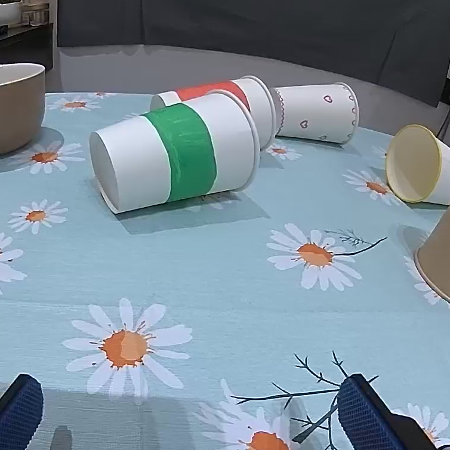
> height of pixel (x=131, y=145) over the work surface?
approx. 5 centimeters
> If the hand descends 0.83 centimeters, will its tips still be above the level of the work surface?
yep
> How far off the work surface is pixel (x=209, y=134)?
approx. 6 centimeters
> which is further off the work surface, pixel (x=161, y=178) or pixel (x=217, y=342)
pixel (x=161, y=178)
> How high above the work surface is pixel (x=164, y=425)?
approx. 0 centimeters
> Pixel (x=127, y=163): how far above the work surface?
approx. 4 centimeters
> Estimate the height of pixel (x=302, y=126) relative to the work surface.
approx. 2 centimeters
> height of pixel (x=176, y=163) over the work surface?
approx. 4 centimeters
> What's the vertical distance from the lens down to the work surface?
approx. 13 centimeters
